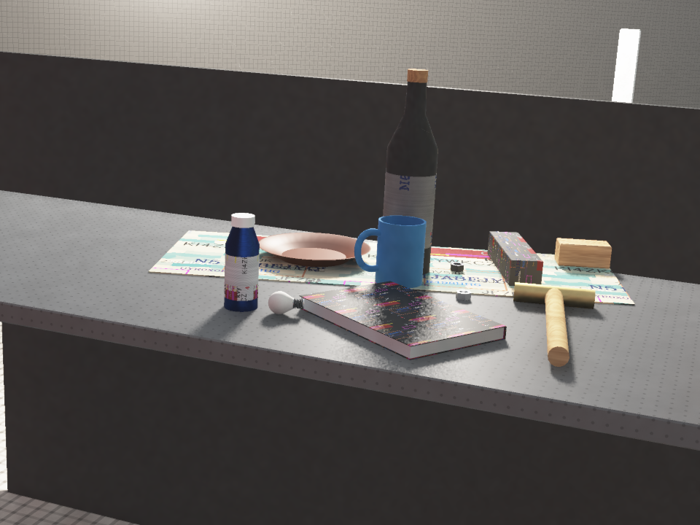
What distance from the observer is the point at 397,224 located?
1460mm

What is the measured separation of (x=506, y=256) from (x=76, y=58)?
120.8 centimetres

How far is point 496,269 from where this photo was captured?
1613 millimetres

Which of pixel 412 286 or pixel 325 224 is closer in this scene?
pixel 412 286

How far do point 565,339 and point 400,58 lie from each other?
3.399 meters

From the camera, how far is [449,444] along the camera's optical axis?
218.6cm

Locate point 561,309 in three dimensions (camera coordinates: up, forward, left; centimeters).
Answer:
(-6.1, 134.5, -27.5)

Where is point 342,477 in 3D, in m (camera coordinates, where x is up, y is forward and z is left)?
(-0.477, 2.294, 0.017)

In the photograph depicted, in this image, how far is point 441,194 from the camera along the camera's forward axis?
207.1 cm

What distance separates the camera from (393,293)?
1399mm

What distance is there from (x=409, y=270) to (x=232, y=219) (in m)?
0.286

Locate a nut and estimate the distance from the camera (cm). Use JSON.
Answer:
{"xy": [463, 294], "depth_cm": 144.2}

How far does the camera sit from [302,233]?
1.696 m

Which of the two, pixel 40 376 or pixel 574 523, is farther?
pixel 40 376

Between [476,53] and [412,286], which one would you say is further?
[476,53]

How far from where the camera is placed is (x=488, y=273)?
1584mm

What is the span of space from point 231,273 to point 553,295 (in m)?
0.433

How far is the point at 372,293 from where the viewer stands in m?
1.393
